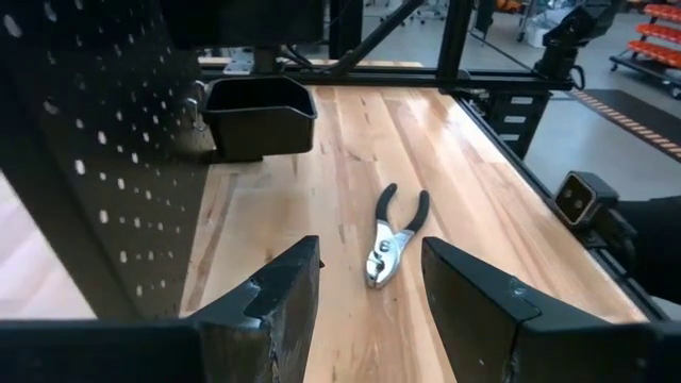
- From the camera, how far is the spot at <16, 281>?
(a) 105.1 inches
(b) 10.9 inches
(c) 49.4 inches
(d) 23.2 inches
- b
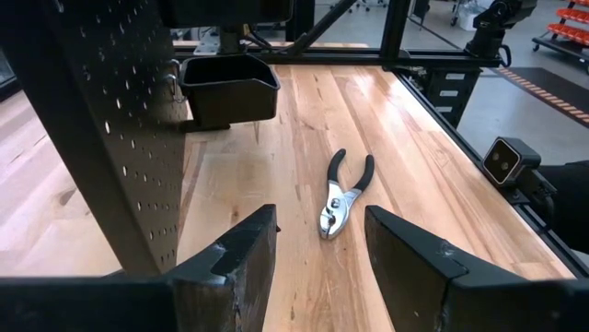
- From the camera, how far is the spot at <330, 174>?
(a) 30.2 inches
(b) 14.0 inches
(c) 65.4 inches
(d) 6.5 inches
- b
